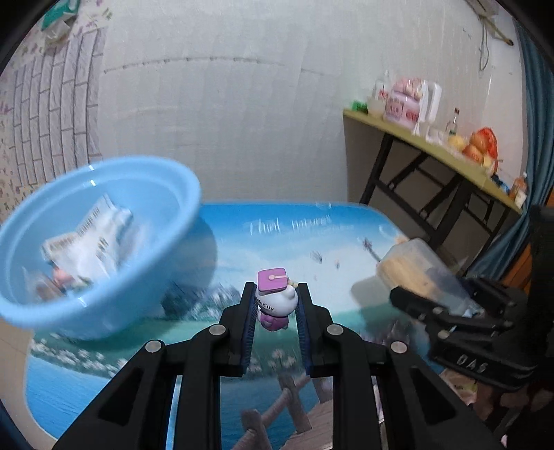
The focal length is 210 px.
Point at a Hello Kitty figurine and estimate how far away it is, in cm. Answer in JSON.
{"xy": [276, 296], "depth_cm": 10.6}
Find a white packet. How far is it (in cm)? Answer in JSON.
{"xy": [100, 227], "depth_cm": 16.5}
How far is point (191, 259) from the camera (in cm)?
23.8
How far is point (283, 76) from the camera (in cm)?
56.7
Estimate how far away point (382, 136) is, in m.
0.786
